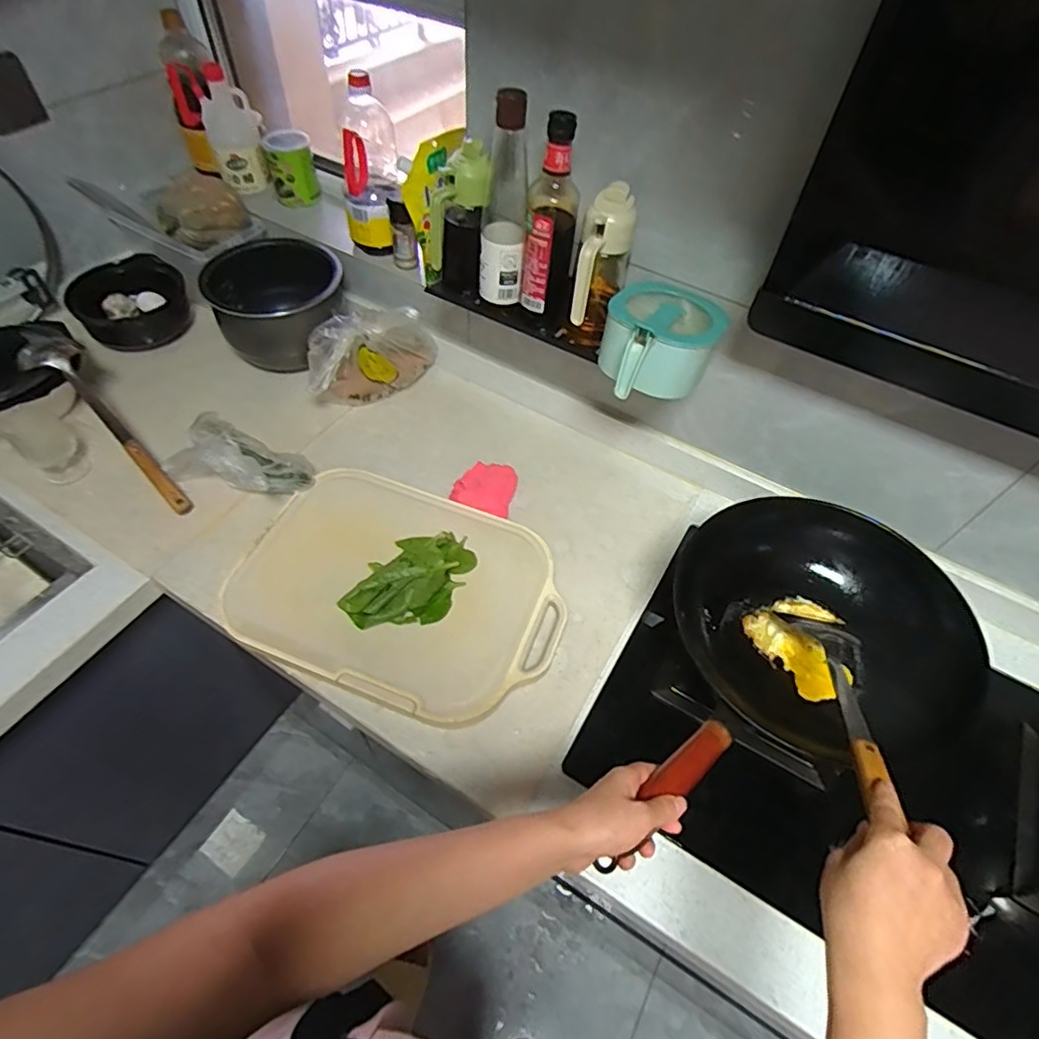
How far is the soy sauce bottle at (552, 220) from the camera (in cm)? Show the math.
Edges: (567, 110), (542, 323)
True size: about 26.7 cm
Size in pixels = sqrt((567 - 542)^2 + (323 - 110)^2) = 214 px
Focal length: about 580 px
Depth = focal length * true size / size in pixels = 580 * 26.7 / 214 = 72.4 cm
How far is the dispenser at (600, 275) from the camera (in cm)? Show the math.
Edges: (618, 180), (585, 348)
True size: about 21.7 cm
Size in pixels = sqrt((618 - 585)^2 + (348 - 180)^2) = 171 px
Depth = focal length * true size / size in pixels = 580 * 21.7 / 171 = 73.6 cm
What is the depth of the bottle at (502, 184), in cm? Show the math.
Edges: (516, 88), (496, 306)
True size: about 27.9 cm
Size in pixels = sqrt((516 - 496)^2 + (306 - 88)^2) = 219 px
Depth = focal length * true size / size in pixels = 580 * 27.9 / 219 = 73.9 cm
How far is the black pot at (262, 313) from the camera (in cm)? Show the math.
Edges: (199, 291), (343, 291)
True size: about 25.6 cm
Size in pixels = 343 - 199 = 144 px
Depth = focal length * true size / size in pixels = 580 * 25.6 / 144 = 103.1 cm
